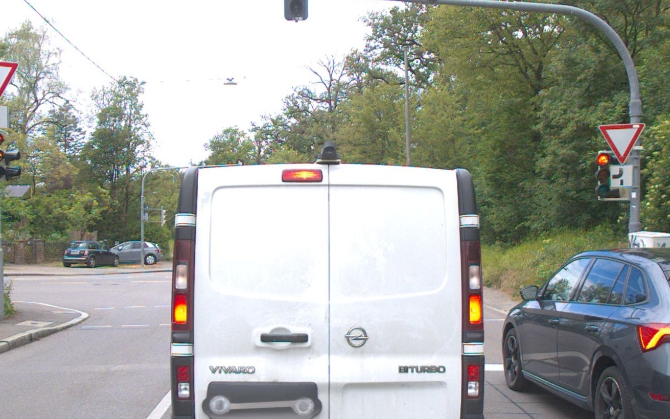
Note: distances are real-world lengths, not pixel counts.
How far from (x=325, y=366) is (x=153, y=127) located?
65629 mm

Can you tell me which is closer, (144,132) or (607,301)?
(607,301)

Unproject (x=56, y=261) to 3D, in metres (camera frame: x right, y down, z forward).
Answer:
(-16.01, 2.85, 47.21)

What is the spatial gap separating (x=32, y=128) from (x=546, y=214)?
48.4 m

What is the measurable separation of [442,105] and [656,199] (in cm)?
2447

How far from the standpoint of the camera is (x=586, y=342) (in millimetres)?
6694

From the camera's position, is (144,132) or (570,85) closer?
(570,85)

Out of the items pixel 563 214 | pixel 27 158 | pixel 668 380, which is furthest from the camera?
pixel 27 158

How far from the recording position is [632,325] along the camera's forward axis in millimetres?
5854

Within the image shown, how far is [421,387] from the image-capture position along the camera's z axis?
4601 millimetres

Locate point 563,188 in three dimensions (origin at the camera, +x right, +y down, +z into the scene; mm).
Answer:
(7575, -650, 27517)

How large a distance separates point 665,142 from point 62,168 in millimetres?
44525

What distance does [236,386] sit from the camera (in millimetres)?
4495

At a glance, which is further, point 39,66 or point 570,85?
point 39,66

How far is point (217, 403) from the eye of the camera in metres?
4.52

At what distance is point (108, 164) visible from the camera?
2574 inches

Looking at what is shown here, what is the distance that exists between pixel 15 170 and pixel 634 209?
42065mm

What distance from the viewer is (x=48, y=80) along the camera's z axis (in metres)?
65.4

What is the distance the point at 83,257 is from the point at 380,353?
42022 millimetres

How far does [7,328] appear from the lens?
44.7 ft

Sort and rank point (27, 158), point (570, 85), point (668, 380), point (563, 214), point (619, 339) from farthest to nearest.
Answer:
point (27, 158)
point (563, 214)
point (570, 85)
point (619, 339)
point (668, 380)

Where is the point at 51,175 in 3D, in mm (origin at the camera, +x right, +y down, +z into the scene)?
(-18617, -2117, 54009)

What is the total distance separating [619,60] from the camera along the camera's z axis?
83.2 feet
